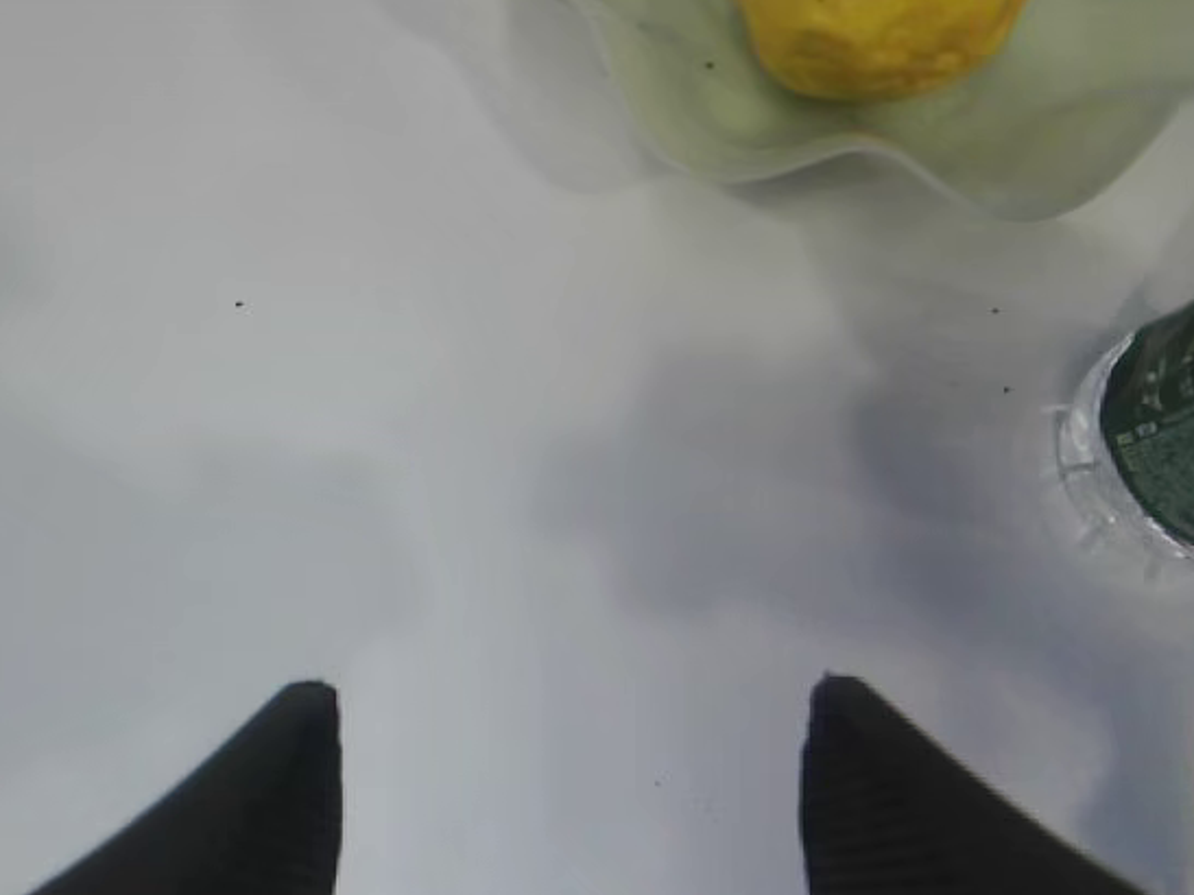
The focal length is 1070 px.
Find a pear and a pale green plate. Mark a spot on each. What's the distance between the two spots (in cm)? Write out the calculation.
Pear: at (867, 29), depth ~ 24.8 cm
Pale green plate: at (1072, 136), depth ~ 24.9 cm
Gap across the image ~ 5.3 cm
Depth gap = 24.9 - 24.8 = 0.1 cm
Total distance = sqrt(gap across the image**2 + depth gap**2) = sqrt(5.3**2 + 0.1**2) = 5.3 cm
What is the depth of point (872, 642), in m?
0.258
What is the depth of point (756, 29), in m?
0.263
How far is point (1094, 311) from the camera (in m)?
0.279
